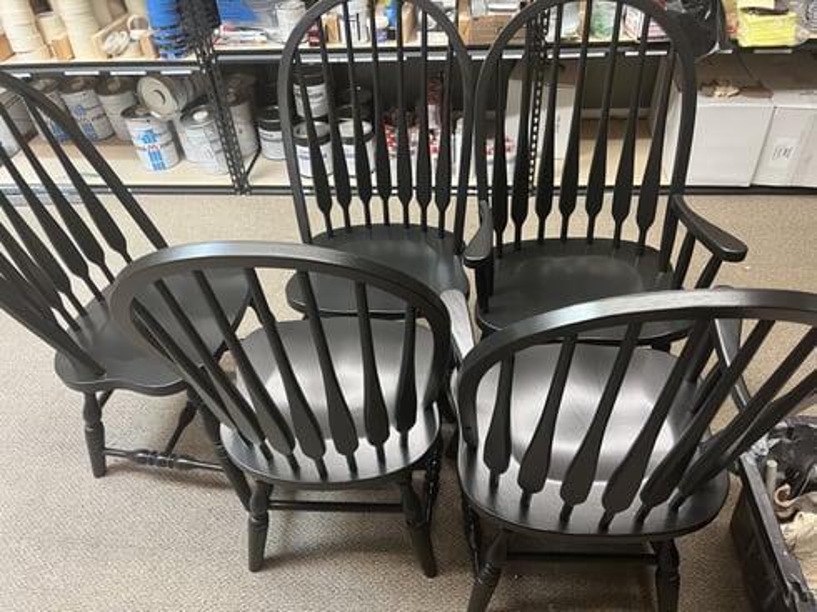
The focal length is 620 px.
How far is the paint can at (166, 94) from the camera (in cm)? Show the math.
Endpoints: (137, 94), (204, 94)
Actual span ≈ 26.4 cm
Apparent span = 204 - 137 = 67 px
Depth = focal length · actual span / apparent span = 620 · 26.4 / 67 = 244.3 cm
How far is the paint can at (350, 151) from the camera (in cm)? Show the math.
Endpoints: (343, 119), (354, 176)
Actual span ≈ 22.4 cm
Apparent span = √((354 - 343)² + (176 - 119)²) = 58 px
Depth = focal length · actual span / apparent span = 620 · 22.4 / 58 = 239.4 cm
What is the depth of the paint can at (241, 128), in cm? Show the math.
Endpoints: (231, 89), (247, 159)
Actual span ≈ 29.9 cm
Apparent span = √((247 - 231)² + (159 - 89)²) = 72 px
Depth = focal length · actual span / apparent span = 620 · 29.9 / 72 = 257.5 cm
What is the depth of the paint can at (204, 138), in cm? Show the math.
Endpoints: (197, 106), (217, 174)
Actual span ≈ 28.5 cm
Apparent span = √((217 - 197)² + (174 - 106)²) = 71 px
Depth = focal length · actual span / apparent span = 620 · 28.5 / 71 = 248.9 cm
